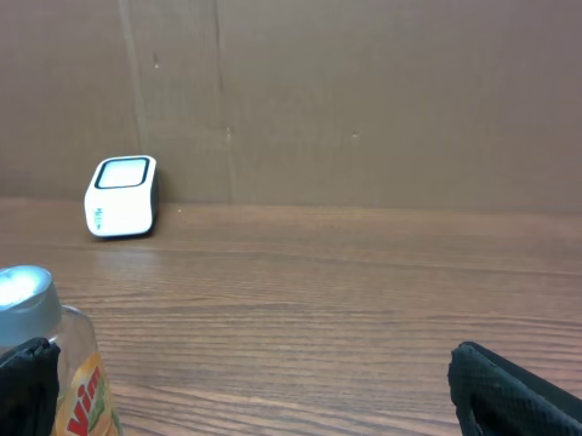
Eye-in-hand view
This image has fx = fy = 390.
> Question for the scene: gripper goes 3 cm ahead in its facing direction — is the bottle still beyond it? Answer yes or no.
yes
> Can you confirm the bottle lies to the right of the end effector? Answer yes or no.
no
